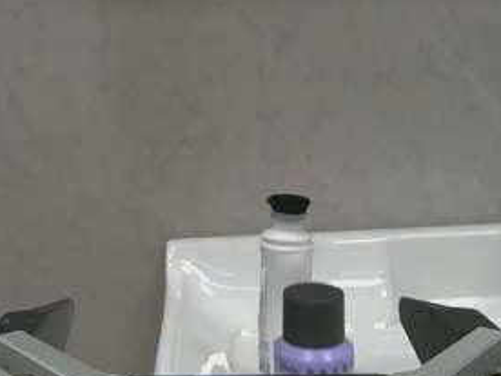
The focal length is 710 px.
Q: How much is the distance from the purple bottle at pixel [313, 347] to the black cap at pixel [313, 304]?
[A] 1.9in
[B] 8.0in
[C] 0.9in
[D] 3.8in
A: C
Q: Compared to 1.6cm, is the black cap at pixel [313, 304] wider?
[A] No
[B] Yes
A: B
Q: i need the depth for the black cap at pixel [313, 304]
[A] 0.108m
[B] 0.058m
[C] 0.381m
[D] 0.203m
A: C
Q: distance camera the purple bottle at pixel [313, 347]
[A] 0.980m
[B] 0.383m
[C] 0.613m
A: B
